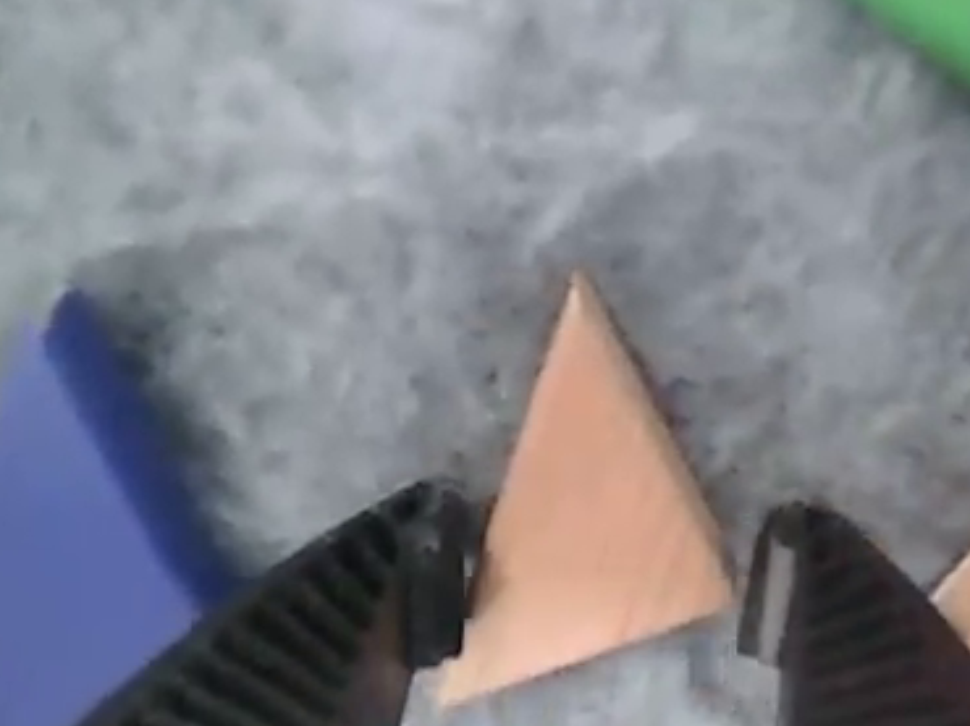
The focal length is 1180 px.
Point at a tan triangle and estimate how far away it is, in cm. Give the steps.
Pixel: (606, 535)
Edges: (504, 485), (717, 549)
Apparent size = √((717 - 504)² + (549 - 485)²) = 222 px
Actual size ≈ 2.1 cm
Depth = focal length · actual size / apparent size = 1180 · 2.1 / 222 = 11.2 cm
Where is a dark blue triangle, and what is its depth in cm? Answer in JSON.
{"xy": [74, 559], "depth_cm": 10.8}
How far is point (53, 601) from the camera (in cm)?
11.1
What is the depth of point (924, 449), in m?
0.115
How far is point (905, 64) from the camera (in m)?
0.098
